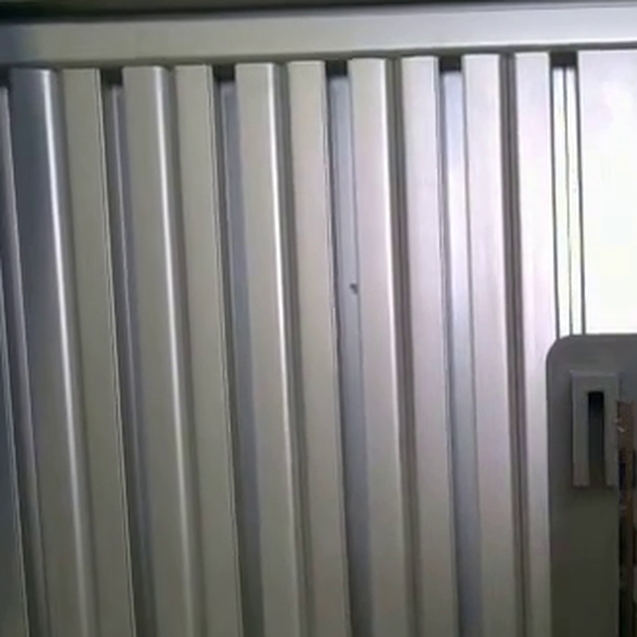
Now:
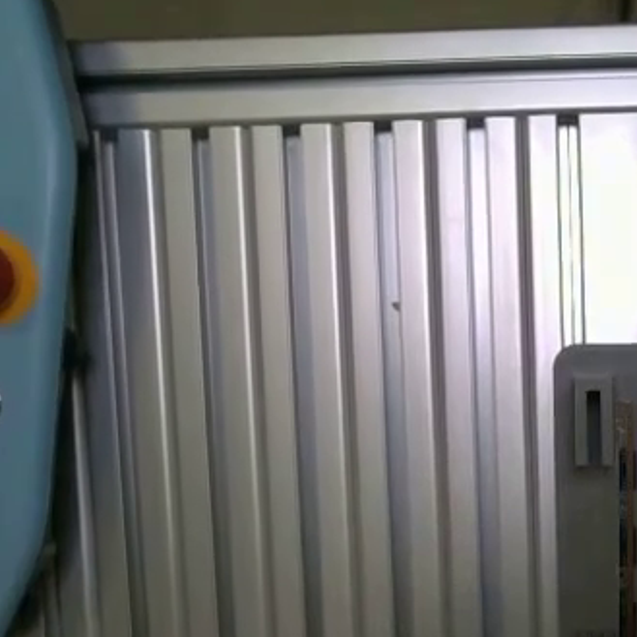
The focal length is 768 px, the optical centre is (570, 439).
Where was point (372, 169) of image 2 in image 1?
[324, 119]
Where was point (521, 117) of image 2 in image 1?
[507, 55]
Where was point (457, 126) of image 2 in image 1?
[428, 66]
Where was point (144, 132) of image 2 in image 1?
[42, 73]
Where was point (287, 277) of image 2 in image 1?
[220, 253]
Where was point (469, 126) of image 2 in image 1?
[443, 67]
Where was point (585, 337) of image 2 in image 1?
[585, 326]
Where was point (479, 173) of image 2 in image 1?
[455, 124]
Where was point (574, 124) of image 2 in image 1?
[571, 65]
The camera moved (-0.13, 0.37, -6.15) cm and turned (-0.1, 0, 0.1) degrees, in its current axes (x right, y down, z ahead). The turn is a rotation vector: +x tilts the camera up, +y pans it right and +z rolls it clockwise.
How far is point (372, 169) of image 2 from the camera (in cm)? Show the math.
Match in image 1: (324, 119)
Lens distortion: small
Without the rotation = (324, 119) rotated by (0.1, 0, -0.1) degrees = (323, 118)
Parallax in y = 118 - 169 = -51 px
Pixels from centre = 118 - 439 = -321 px
Depth = (focal length · move down - pixels from centre · move ahead) / parallax = (768 · 0.37 - (-321) · (-6.15)) / (-51) = (284.16 - 1974.15) / (-51) = -1689.99 / (-51) = 33.1 cm
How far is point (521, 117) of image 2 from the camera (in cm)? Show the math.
Match in image 1: (507, 55)
Lens distortion: small
Without the rotation = (507, 55) rotated by (0.1, 0, -0.1) degrees = (506, 53)
Parallax in y = 53 - 117 = -64 px
Pixels from centre = 53 - 439 = -386 px
Depth = (focal length · move down - pixels from centre · move ahead) / parallax = (768 · 0.37 - (-386) · (-6.15)) / (-64) = (284.16 - 2373.9) / (-64) = -2089.74 / (-64) = 32.7 cm
